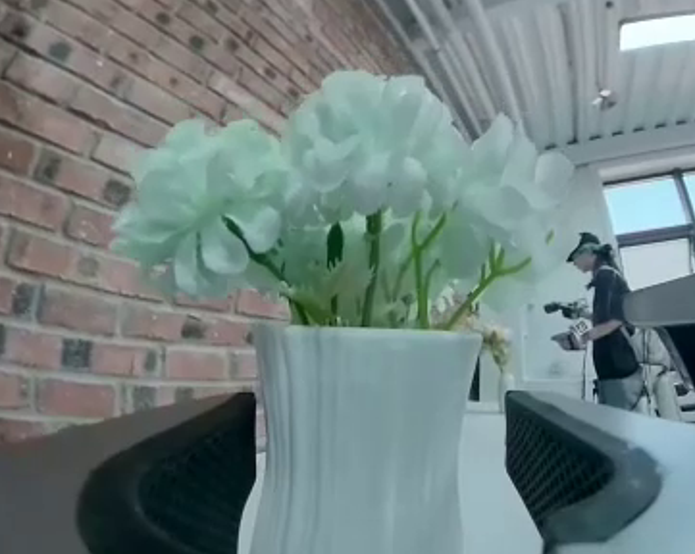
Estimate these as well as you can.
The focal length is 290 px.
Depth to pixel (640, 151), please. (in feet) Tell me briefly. Roughly 6.0 feet from the viewpoint.
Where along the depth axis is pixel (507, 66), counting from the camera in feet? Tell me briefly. The camera is 5.3 feet from pixel (507, 66).
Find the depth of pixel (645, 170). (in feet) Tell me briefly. I'd estimate 6.4 feet.
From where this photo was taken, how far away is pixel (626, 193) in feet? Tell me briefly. That's 6.9 feet.
